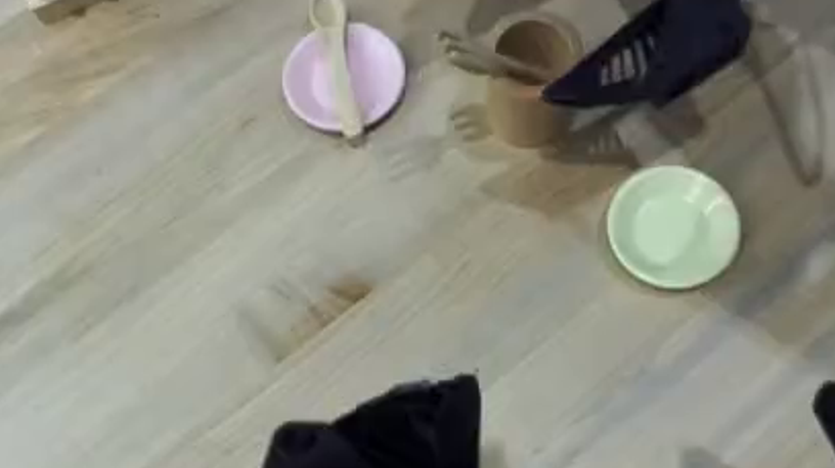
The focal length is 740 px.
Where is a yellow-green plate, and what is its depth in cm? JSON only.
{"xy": [672, 217], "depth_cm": 45.9}
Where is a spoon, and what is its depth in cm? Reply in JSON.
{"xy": [326, 3], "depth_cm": 50.6}
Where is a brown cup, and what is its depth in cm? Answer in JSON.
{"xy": [539, 39], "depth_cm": 44.4}
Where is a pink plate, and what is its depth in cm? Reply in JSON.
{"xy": [375, 62], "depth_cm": 48.9}
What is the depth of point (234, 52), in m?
0.502
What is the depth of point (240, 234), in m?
0.468
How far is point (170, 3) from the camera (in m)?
0.512
